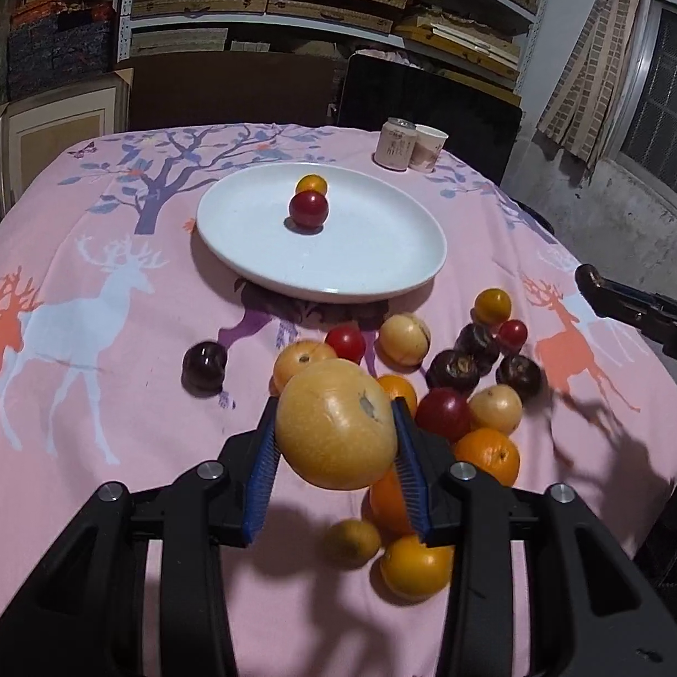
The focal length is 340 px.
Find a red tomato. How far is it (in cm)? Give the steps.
Position in the image: (347, 342)
Edges: (335, 327), (362, 359)
Size in pixels = √((362 − 335)² + (359 − 327)²) = 42 px
Real size ≈ 2.9 cm
Distance = focal length × real size / size in pixels = 340 × 2.9 / 42 = 23.5 cm
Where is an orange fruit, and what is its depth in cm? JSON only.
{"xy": [492, 451], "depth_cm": 17.4}
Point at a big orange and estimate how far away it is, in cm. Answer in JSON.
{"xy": [384, 496], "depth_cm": 15.6}
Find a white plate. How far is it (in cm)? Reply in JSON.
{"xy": [378, 245], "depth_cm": 35.5}
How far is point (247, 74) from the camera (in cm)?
103.1
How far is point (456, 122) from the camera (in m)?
1.340
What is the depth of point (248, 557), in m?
0.142
